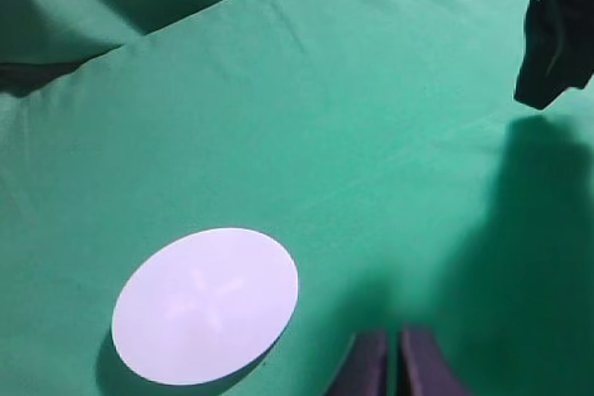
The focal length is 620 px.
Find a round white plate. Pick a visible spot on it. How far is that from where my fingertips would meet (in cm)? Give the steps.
Where the fingertips would meet: at (395, 377), depth ≈ 12.0 cm
Round white plate: at (204, 304), depth ≈ 39.5 cm
Ahead = object depth - fingertip depth = 39.5 - 12.0 = 27.5 cm
Right of the fingertips ≈ -11.6 cm
Down from the fingertips ≈ 2.6 cm
Total distance = sqrt(ahead^2 + right^2 + down^2) = sqrt(27.5^2 + (-11.6)^2 + 2.6^2) = 30.0 cm
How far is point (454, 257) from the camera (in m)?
0.378
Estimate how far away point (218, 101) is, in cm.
56.1
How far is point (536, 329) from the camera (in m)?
0.332
